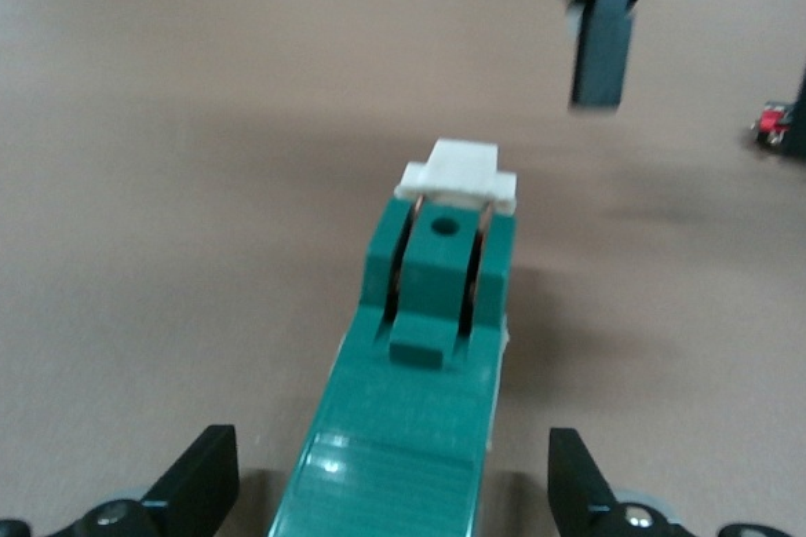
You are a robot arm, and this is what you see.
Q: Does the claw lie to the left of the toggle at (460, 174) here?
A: Yes
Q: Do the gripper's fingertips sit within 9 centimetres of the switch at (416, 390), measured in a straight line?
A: Yes
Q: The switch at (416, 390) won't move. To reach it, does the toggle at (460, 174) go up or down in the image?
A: down
